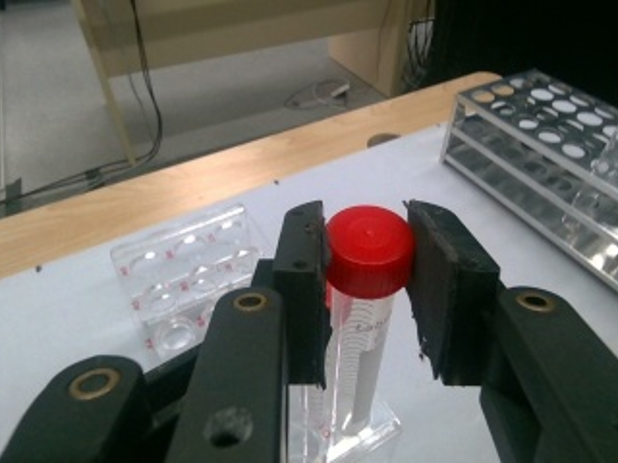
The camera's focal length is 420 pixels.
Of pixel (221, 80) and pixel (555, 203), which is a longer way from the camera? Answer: Pixel (221, 80).
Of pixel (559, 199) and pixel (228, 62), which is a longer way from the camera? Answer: Pixel (228, 62).
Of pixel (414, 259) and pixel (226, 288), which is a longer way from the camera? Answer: Pixel (226, 288).
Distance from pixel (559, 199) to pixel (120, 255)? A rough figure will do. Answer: Approx. 30 cm.
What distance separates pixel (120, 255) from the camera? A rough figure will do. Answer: Approx. 23 cm.
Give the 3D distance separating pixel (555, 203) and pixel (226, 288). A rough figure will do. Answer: Approx. 25 cm.
